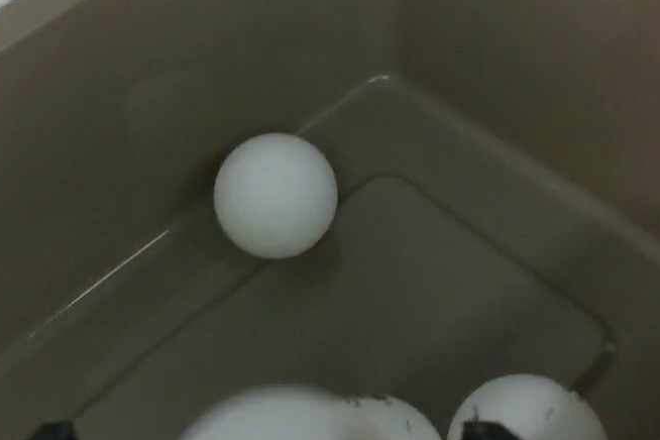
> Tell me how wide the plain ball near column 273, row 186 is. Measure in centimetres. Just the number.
4.0
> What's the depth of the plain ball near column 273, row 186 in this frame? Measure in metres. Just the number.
0.283
